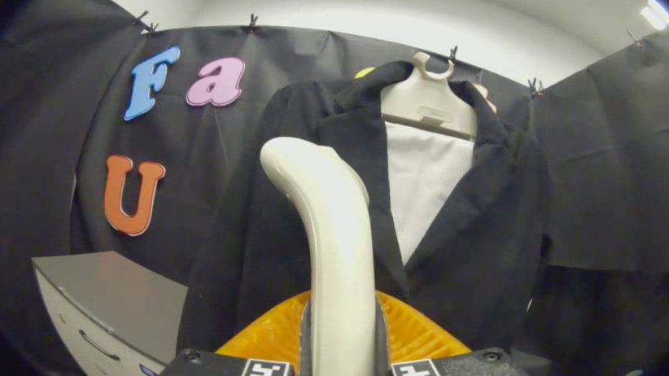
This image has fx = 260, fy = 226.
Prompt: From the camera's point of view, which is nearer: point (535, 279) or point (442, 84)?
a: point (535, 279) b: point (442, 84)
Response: a: point (535, 279)

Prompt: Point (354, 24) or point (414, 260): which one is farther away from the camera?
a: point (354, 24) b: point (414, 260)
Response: a: point (354, 24)

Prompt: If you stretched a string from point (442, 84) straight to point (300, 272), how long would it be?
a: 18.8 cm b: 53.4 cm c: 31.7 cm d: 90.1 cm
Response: c: 31.7 cm

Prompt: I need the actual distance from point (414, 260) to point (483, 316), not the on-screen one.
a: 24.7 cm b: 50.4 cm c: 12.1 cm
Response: c: 12.1 cm

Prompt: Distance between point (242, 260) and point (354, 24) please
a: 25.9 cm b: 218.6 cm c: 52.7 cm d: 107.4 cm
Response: d: 107.4 cm

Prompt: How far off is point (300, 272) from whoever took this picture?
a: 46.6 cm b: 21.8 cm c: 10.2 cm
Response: b: 21.8 cm

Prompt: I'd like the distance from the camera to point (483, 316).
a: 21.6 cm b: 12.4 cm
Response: a: 21.6 cm

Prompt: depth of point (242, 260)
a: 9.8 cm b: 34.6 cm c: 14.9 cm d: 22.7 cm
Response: d: 22.7 cm

